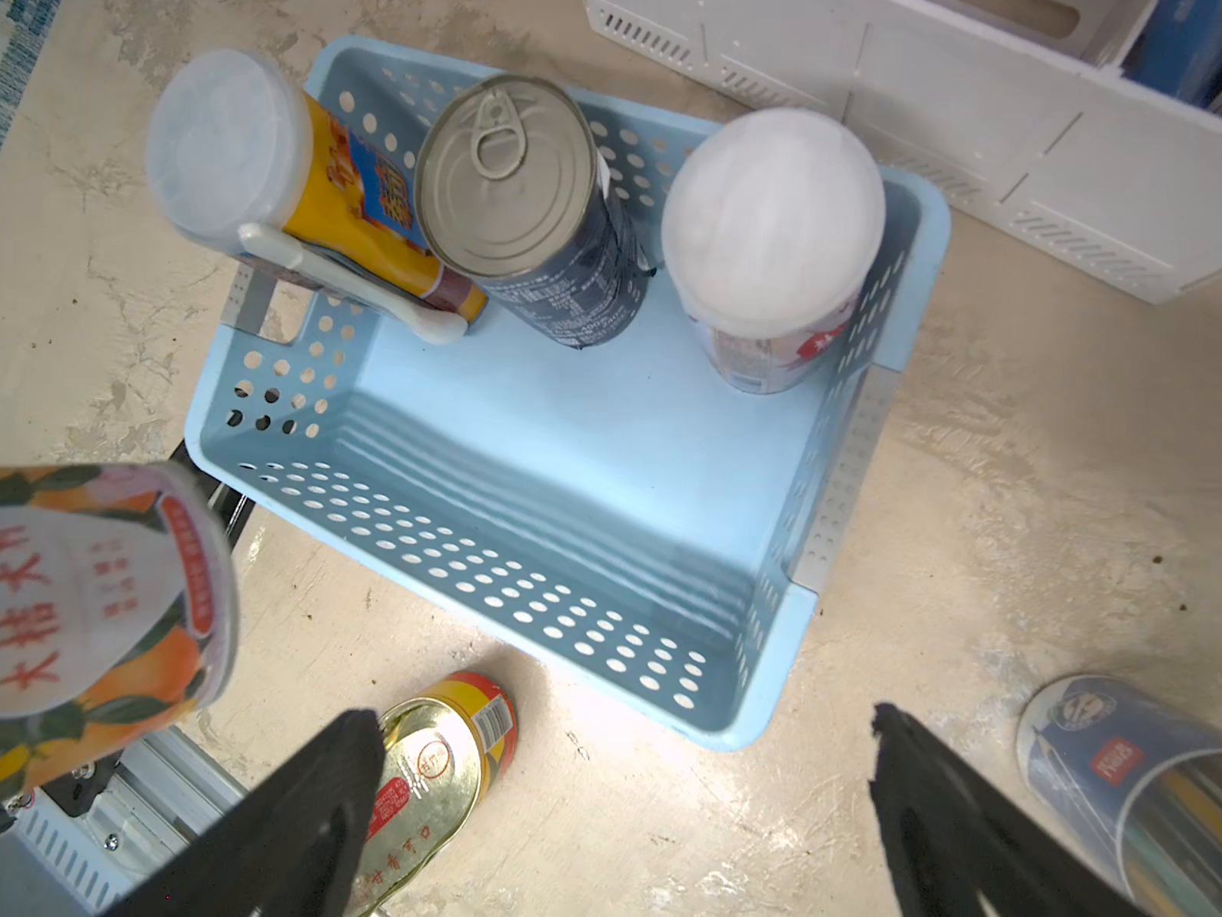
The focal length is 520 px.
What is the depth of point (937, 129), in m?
0.23
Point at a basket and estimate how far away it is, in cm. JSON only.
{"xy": [610, 505], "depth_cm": 29.4}
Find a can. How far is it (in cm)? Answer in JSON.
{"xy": [522, 219], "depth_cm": 19.7}
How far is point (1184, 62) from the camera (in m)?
0.17
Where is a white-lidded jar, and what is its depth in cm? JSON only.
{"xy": [774, 213], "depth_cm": 15.8}
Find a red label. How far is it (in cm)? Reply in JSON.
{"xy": [1122, 755], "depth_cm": 18.7}
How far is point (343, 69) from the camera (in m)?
0.26
